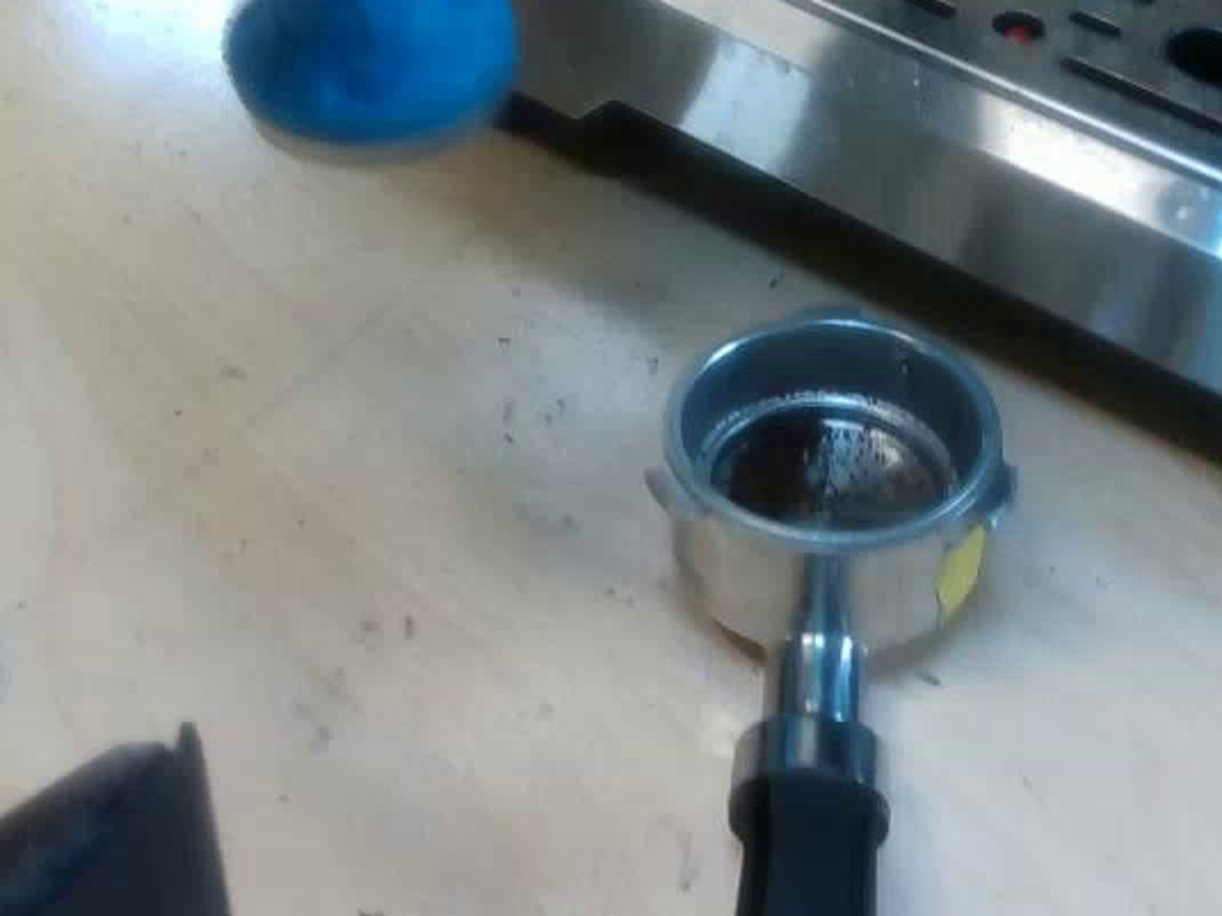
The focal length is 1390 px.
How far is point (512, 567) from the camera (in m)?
0.268
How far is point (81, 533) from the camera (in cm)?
26.9
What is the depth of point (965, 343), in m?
0.310
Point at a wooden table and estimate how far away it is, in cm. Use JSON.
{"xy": [391, 544], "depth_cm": 27.0}
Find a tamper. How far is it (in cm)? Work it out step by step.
Pixel: (366, 53)
Endpoints: (224, 60), (517, 60)
Size in the image = 517 - 224 = 293 px
Physical size: about 4.9 cm
Depth = focal length * physical size / size in the image = 1390 * 4.9 / 293 = 23.2 cm
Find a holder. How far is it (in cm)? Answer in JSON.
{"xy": [834, 487], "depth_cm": 25.8}
